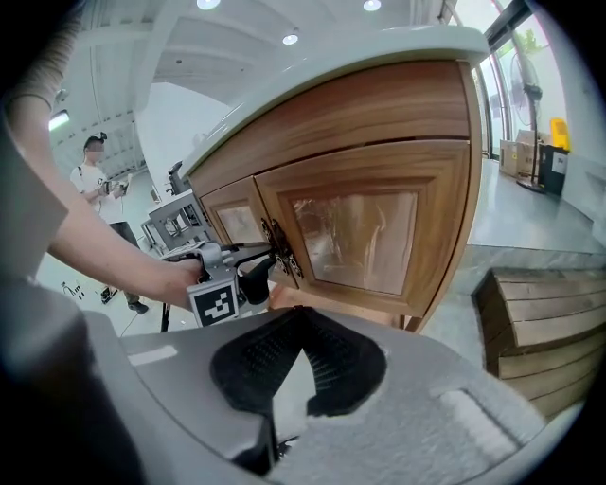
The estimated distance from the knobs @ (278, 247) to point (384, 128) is 0.247 m.
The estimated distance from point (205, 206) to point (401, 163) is 0.456 m.
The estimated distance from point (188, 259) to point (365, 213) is 0.246 m.
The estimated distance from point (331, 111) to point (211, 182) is 0.287 m.
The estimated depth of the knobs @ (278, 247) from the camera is 0.280 m.
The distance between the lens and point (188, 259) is 0.172 m.
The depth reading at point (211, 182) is 0.278 m.
